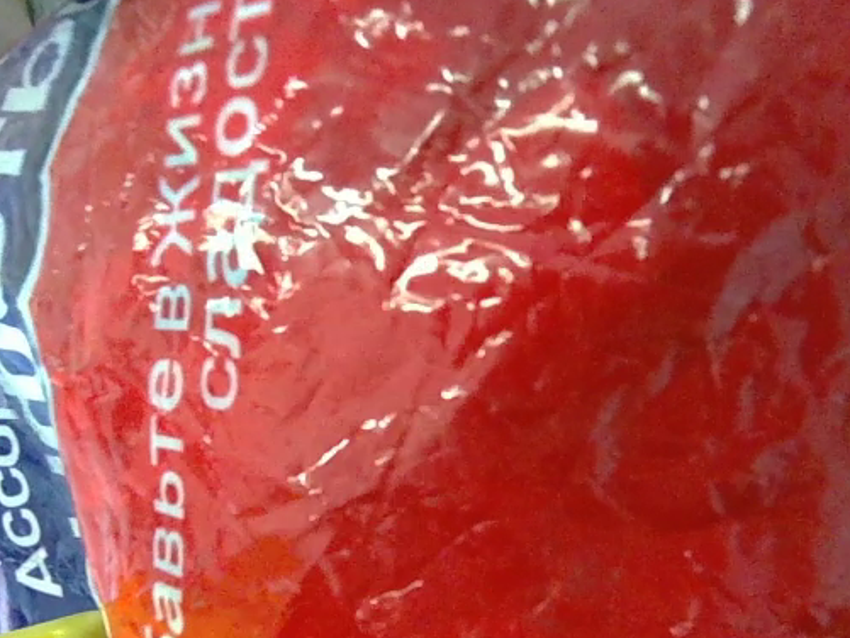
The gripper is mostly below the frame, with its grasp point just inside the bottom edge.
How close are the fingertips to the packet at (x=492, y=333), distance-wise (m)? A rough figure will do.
approx 0.05 meters
